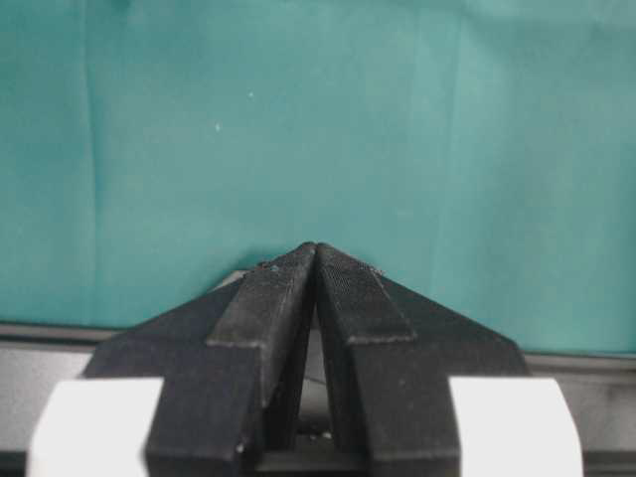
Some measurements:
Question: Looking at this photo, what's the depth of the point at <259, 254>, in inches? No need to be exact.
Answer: approximately 18 in

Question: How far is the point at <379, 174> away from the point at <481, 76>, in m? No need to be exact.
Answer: approximately 0.09 m

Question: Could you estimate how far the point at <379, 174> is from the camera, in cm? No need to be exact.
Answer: approximately 44 cm

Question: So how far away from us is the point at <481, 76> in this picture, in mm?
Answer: approximately 419 mm

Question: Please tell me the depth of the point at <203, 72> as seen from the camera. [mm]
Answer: approximately 417 mm

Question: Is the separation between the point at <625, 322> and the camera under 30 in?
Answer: yes

